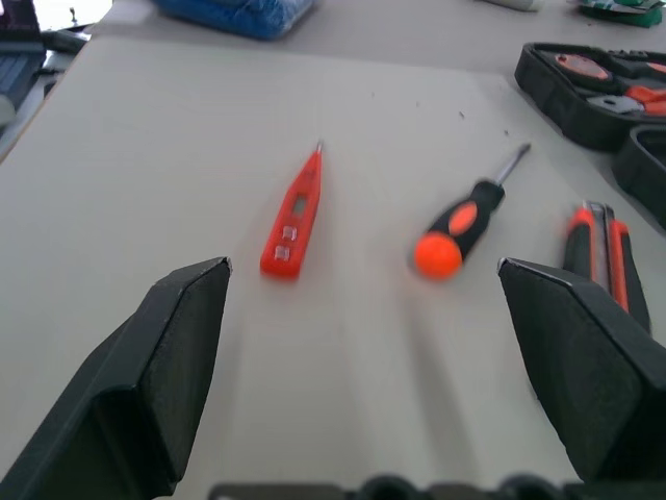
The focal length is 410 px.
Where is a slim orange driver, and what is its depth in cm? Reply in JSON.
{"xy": [283, 255], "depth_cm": 17.6}
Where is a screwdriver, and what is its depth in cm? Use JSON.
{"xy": [444, 245], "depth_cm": 18.5}
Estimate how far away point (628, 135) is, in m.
0.260
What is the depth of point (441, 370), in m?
0.156
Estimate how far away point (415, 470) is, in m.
0.130
